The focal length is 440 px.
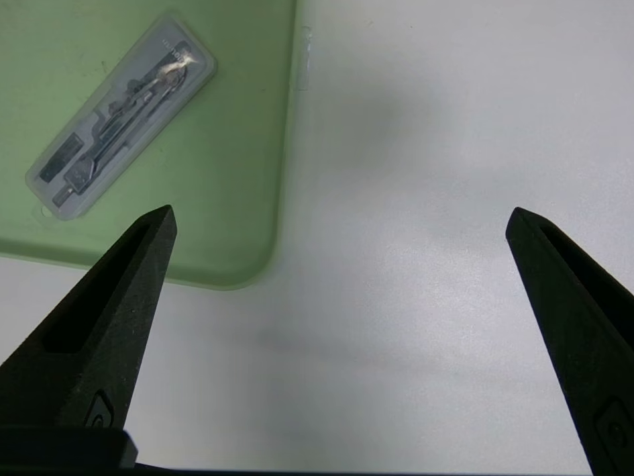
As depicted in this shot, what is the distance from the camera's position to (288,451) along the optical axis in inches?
10.79

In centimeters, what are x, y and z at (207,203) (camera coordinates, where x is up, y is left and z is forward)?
(1.9, 6.1, 24.2)

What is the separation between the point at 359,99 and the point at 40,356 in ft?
0.63

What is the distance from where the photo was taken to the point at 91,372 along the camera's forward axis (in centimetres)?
7.0

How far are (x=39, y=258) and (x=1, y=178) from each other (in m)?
0.05

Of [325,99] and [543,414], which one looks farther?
[543,414]

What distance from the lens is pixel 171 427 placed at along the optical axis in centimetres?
28.0

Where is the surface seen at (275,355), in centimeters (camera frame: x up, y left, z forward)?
(-7.0, 2.5, 26.0)

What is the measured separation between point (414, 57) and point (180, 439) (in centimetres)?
26.9

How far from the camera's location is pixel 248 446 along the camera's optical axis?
27.7 cm

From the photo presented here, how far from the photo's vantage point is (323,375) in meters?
0.26

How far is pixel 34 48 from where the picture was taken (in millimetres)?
234

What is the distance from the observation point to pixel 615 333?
7.8 cm

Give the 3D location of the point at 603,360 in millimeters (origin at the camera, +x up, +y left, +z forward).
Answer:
(-22, -51, 79)

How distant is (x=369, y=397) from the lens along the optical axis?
0.26 meters

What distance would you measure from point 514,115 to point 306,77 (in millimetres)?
106

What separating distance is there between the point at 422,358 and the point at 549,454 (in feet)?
0.31

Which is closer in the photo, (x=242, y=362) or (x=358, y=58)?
(x=358, y=58)

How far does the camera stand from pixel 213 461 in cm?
28.3

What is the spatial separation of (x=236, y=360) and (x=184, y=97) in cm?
15.4

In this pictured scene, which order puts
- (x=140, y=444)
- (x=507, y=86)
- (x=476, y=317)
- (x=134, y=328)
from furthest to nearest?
(x=140, y=444)
(x=476, y=317)
(x=507, y=86)
(x=134, y=328)

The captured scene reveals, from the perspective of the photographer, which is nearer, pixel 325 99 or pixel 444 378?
pixel 325 99

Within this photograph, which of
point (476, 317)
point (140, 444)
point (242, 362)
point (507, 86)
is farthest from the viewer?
point (140, 444)
